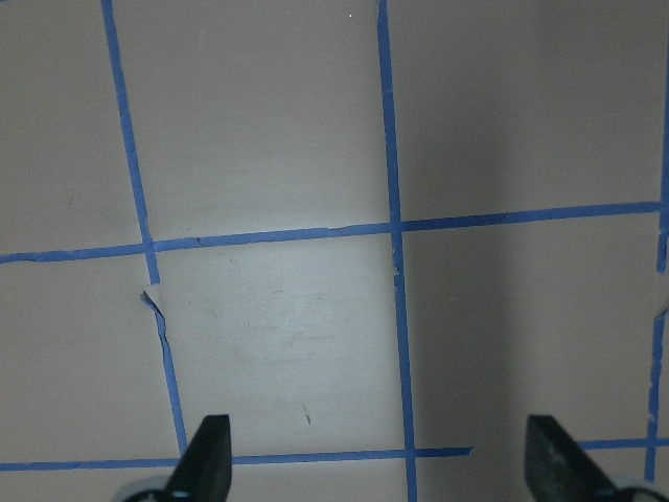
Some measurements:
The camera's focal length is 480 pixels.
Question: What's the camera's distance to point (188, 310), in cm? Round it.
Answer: 48

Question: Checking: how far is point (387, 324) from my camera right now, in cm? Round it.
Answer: 48

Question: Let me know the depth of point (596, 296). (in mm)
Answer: 456

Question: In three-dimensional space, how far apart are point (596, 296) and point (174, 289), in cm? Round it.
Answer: 41

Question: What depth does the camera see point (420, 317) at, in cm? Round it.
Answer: 47

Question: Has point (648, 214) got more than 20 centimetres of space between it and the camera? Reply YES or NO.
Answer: YES

